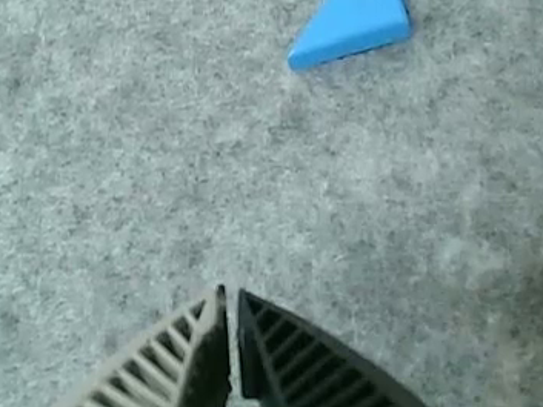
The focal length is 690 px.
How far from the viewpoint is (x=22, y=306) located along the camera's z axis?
187mm

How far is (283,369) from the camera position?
0.353ft

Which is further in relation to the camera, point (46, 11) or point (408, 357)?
point (46, 11)

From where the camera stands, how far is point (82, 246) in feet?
0.62

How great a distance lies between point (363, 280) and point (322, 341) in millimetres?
60

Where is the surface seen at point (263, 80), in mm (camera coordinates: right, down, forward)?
(-2, -33, 188)

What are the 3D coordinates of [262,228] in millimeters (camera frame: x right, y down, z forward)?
(-2, 6, 178)

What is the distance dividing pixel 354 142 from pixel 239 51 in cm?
4.3

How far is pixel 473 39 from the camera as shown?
0.18 meters

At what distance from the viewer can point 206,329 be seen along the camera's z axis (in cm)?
11.6

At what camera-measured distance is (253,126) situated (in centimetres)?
18.5

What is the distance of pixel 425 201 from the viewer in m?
0.17

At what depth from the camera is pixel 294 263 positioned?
0.17 meters

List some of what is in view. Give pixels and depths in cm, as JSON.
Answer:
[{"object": "small blue triangle", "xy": [349, 8], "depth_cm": 18.5}]

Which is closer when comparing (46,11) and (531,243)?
(531,243)

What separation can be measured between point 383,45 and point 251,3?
0.132 ft
